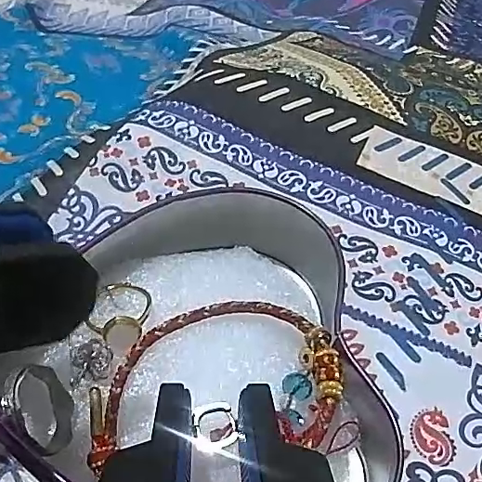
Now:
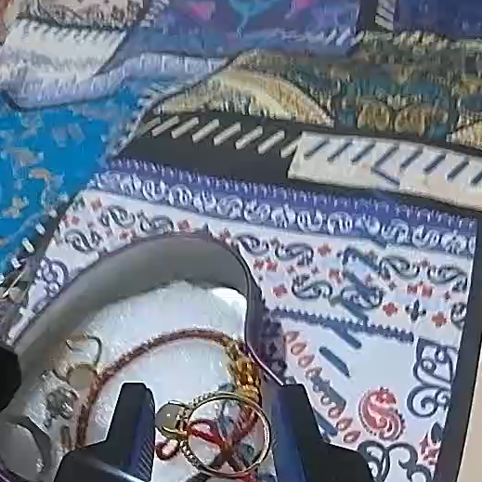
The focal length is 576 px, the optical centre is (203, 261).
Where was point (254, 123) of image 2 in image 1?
[326, 102]
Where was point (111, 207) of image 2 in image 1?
[160, 148]
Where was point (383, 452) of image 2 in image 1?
[431, 477]
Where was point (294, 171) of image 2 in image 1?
[364, 161]
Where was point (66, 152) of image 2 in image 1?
[100, 81]
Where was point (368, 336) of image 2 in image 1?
[427, 351]
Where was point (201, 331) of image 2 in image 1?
[272, 307]
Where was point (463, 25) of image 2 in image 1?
out of view
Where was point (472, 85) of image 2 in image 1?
out of view
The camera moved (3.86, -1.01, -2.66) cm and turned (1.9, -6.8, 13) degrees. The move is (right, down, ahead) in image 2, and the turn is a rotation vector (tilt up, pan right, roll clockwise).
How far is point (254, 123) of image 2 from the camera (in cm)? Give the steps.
Match in image 1: (326, 102)
Lens distortion: too large to triangulate
Depth ≈ 24.9 cm
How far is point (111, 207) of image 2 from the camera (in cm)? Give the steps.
Match in image 1: (160, 148)
Lens distortion: small
Without the rotation = (160, 148) rotated by (-1.9, 6.8, -13) degrees = (206, 173)
Shift in x = 206 - 111 = 95 px
Pixels from centre = 206 - 203 = 3 px
Depth = (focal length · move right - pixels from centre · move ahead) / shift = (576 · 3.86 - 3 · (-2.66)) / 95 = (2223.36 - (-7.98)) / 95 = 2231.34 / 95 = 23.5 cm
